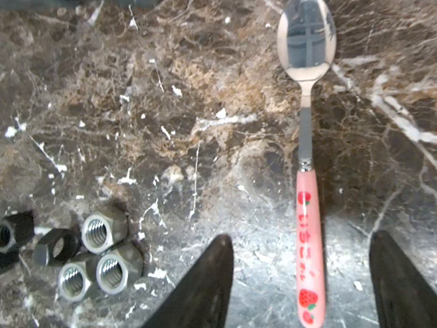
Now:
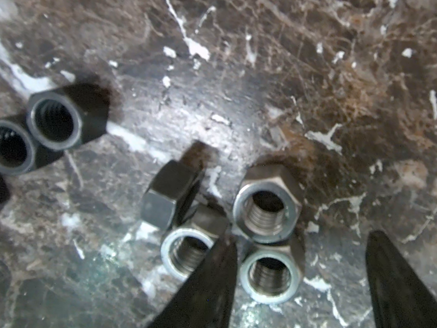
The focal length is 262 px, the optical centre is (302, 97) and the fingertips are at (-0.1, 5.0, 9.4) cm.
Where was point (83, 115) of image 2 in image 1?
[13, 226]
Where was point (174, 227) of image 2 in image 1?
[57, 264]
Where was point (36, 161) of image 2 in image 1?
out of view
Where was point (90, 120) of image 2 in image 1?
[19, 229]
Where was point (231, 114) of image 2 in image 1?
[83, 191]
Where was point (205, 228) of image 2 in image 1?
[77, 260]
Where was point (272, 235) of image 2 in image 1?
[106, 245]
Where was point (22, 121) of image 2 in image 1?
out of view
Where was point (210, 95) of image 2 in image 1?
[72, 187]
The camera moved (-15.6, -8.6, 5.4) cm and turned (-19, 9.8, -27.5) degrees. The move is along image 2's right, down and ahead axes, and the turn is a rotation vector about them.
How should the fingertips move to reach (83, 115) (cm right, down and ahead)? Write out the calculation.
Match in image 1: (13, 226)
Lens distortion: small
Without the rotation = (13, 226) rotated by (19, -9.8, 27.5) degrees = (-116, -36)
Parallax in x = -116 − 83 = -199 px
Pixels from centre = -116 − 302 = -418 px
Depth = (focal length × move right − pixels from centre × move ahead) / parallax = (262 × (-15.6) − (-418) × 5.4) / (-199) = (-4087.2 − (-2257.2)) / (-199) = -1830 / (-199) = 9.2 cm
Right of the camera = (x − centre x) × depth / focal length = (83 − 302) × 9.2 / 262 = -7.7 cm
Down from the camera = (y − centre y) × depth / focal length = (115 − 97) × 9.2 / 262 = 0.6 cm
From the fingertips = (right, down, depth) − fingertips = (-7.7, 0.6, 9.2) − (-0.1, 5.0, 9.4) = (-7.6, -4.4, -0.2) cm
Is that point where the fingertips would close? no
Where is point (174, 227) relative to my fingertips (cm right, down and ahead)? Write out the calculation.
Match in image 1: (57, 264)
Lens distortion: small
Without the rotation = (57, 264) rotated by (19, -9.8, 27.5) degrees = (-56, 33)
Parallax in x = -56 − 174 = -230 px
Pixels from centre = -56 − 302 = -358 px
Depth = (focal length × move right − pixels from centre × move ahead) / parallax = (262 × (-15.6) − (-358) × 5.4) / (-230) = (-4087.2 − (-1933.2)) / (-230) = -2154 / (-230) = 9.4 cm
Right of the camera ≈ -4.6 cm
Down from the camera ≈ 4.4 cm
From the fingertips = (right, down, depth) − fingertips = (-4.6, 4.4, 9.4) − (-0.1, 5.0, 9.4) = (-4.5, -0.6, 0.0) cm
Is that point where the fingertips would close? maybe
